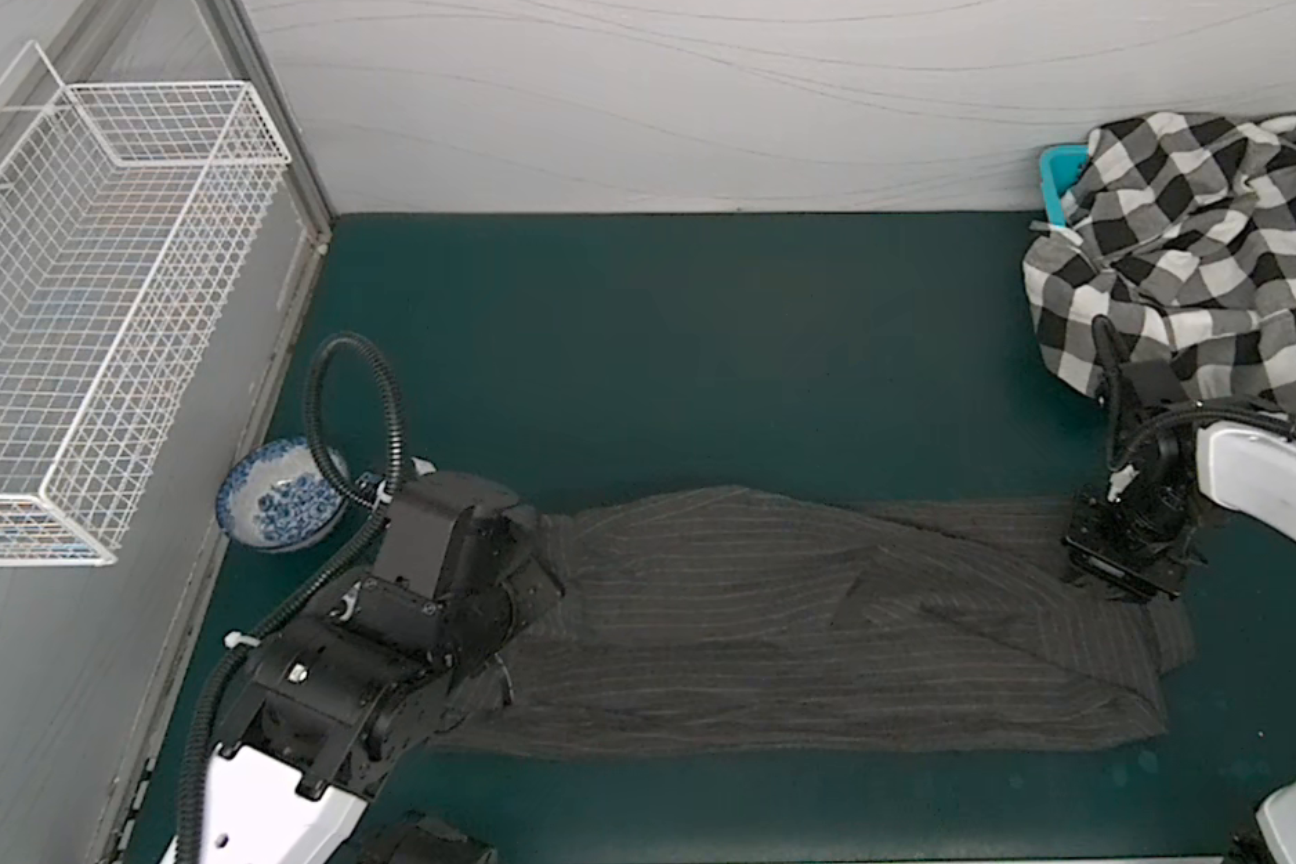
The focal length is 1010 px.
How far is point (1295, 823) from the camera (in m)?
0.639
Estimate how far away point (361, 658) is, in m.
0.495
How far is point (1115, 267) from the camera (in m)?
1.068
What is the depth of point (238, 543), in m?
0.933
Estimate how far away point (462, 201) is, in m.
1.233
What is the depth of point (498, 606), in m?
0.631
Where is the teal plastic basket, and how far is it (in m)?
(1060, 169), 1.168 m
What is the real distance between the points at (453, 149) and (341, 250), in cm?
19.1
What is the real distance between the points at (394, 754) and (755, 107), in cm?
82.6
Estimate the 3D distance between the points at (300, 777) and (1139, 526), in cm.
60.8
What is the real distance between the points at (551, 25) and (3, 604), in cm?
69.8
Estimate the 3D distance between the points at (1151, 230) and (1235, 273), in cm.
9.5
